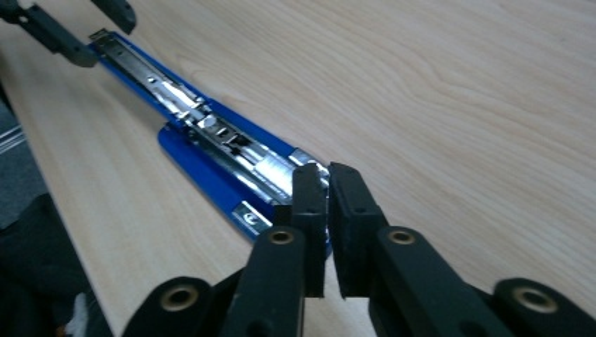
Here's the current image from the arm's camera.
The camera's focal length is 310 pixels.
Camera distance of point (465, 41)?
23.6 centimeters
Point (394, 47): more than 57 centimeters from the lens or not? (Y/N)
N
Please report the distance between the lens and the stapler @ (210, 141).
16.7 centimeters
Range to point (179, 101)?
18.2 centimeters
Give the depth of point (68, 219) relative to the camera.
18.4 centimeters
